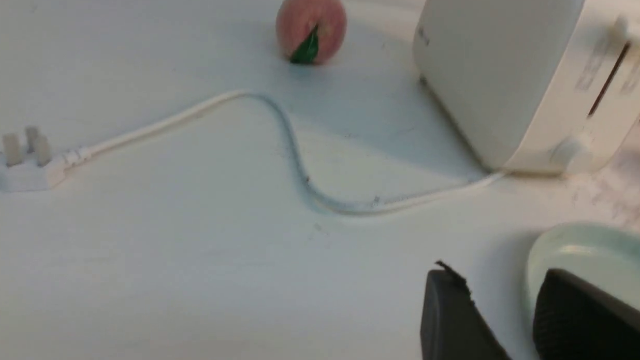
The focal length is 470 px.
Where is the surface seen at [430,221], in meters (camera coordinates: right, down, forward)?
(0.087, 0.033, 0.368)

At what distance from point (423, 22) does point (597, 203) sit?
0.259 metres

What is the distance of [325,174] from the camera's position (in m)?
0.382

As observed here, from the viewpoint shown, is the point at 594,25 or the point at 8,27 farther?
the point at 8,27

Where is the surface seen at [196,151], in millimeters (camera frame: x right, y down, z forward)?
(-97, -22, 368)

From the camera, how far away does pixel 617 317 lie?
0.311 feet

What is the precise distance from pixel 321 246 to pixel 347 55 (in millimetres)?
323

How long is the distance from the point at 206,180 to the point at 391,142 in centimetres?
18.4

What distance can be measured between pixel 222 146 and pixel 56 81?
15.9cm

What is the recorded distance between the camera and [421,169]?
419mm

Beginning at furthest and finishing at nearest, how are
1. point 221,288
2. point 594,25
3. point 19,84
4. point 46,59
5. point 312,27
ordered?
point 312,27 → point 46,59 → point 19,84 → point 594,25 → point 221,288

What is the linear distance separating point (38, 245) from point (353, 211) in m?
0.206

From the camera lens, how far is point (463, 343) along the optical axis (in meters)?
0.086

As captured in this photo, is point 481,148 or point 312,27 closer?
point 481,148

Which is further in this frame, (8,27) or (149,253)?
(8,27)

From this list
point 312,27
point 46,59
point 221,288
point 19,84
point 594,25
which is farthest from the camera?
point 312,27

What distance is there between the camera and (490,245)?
363 mm

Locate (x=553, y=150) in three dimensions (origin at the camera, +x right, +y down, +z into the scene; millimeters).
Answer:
(198, -25, 400)

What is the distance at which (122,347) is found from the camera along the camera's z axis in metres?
0.235

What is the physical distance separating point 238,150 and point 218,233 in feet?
0.309

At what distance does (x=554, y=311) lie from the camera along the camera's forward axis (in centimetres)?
10.5

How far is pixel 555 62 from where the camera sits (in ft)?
1.153

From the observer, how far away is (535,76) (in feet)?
1.198
